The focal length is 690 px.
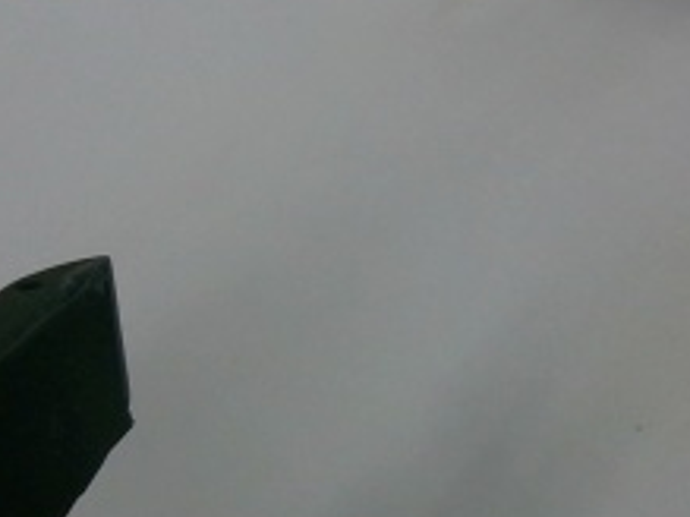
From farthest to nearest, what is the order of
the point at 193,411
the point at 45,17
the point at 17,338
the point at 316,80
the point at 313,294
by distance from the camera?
the point at 45,17, the point at 316,80, the point at 313,294, the point at 193,411, the point at 17,338

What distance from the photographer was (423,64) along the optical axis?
290 millimetres

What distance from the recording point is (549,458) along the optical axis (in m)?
0.181

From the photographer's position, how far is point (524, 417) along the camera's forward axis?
188mm

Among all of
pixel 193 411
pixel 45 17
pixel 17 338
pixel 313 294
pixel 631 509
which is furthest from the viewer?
pixel 45 17

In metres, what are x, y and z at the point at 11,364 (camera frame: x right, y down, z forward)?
(-0.033, 0.010, 0.070)

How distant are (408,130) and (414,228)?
0.050m

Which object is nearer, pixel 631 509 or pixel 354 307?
pixel 631 509

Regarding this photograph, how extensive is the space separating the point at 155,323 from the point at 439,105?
0.452ft

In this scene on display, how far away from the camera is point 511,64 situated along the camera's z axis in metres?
0.286

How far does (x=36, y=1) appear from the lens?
0.343 m

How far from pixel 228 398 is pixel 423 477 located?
0.060 m

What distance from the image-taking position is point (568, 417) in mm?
187

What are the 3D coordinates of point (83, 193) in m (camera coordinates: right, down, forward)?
(-0.095, -0.024, 0.257)

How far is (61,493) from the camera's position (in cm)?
7.8

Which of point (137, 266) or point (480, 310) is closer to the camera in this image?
point (480, 310)

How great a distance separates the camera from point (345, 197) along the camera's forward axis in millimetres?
246

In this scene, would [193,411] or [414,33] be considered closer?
[193,411]

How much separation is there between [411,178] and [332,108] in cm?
5.1

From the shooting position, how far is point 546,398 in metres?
0.191

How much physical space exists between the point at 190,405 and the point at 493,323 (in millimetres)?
92

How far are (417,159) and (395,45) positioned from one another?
0.073m

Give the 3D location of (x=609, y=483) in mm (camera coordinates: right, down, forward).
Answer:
(69, 59, 175)
